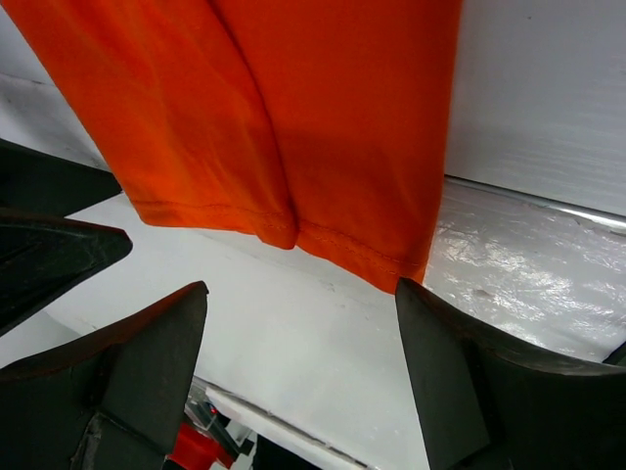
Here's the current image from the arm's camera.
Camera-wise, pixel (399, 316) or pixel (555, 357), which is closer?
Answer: Pixel (555, 357).
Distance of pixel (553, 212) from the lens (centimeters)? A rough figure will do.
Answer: 13 centimeters.
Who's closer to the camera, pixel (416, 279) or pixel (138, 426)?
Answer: Pixel (138, 426).
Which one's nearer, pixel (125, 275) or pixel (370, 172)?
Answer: Pixel (370, 172).
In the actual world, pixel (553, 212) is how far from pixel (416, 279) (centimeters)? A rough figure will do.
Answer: 5 centimeters.
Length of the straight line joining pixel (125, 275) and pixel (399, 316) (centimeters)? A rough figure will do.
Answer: 33 centimeters.
